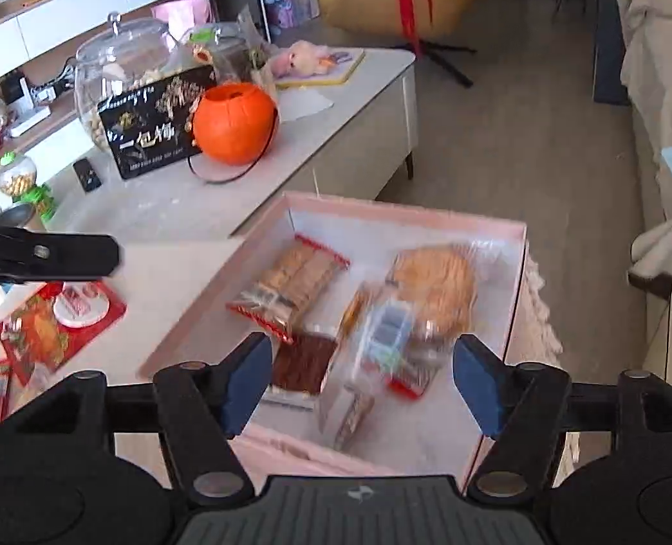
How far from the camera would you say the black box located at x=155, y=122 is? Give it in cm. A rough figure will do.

83 cm

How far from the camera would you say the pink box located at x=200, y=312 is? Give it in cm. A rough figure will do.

32 cm

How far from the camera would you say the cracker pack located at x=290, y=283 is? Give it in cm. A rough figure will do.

37 cm

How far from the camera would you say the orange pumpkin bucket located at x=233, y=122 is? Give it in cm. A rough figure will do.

75 cm

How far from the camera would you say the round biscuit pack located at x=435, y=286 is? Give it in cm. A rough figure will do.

31 cm

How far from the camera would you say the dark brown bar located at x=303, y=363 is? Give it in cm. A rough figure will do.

34 cm

